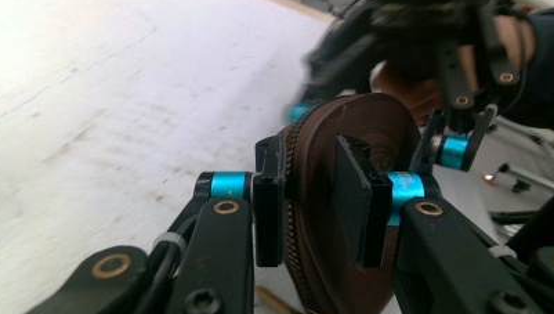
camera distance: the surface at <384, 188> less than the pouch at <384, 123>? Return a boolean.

True

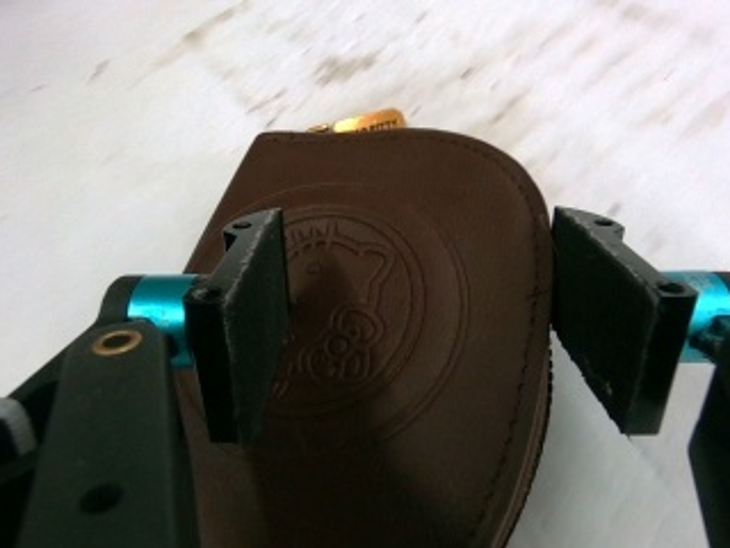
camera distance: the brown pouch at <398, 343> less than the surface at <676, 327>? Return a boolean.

False

